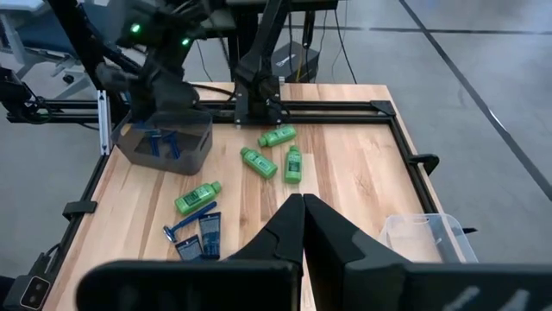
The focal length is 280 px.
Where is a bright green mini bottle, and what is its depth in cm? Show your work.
Location: (282, 134)
Endpoints: (258, 143), (294, 130)
Size in pixels = sqrt((294 - 258)^2 + (143 - 130)^2) = 38 px
Real size: about 10.0 cm
Depth = focal length * real size / size in pixels = 280 * 10.0 / 38 = 73.7 cm
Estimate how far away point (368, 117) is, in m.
0.788
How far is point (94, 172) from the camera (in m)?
0.640
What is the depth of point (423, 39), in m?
3.038
